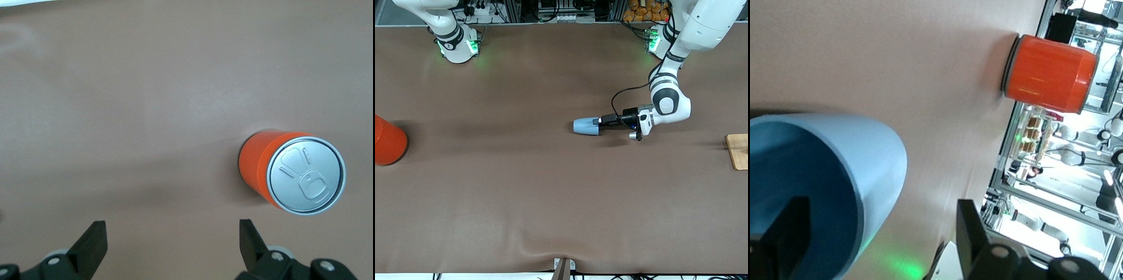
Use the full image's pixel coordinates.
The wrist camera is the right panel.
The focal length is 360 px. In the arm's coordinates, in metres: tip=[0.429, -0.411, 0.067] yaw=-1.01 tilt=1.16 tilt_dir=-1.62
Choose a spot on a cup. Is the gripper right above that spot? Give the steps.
Cup: pixel (870, 161)
Spot straight below the gripper: (774, 175)
Offset right in the image ≈ 0.014 m
Offset up in the image ≈ 0.024 m
Image right, in the arm's axes = (cos(yaw), sin(yaw)) = (cos(-1.01), sin(-1.01)) = (0.532, -0.847)
Image up, in the arm's axes = (-sin(yaw), cos(yaw)) = (0.847, 0.532)
Move = offset right * image right + offset up * image up = 0.014 * (0.532, -0.847) + 0.024 * (0.847, 0.532) = (0.028, 0.001) m
New position = tip + move = (0.429, -0.411) + (0.028, 0.001) = (0.457, -0.410) m
Distance to move = sqrt(0.028^2 + 0.001^2) = 0.028 m
Lined up (within 0.02 m)? 0.028 >= 0.02, so no
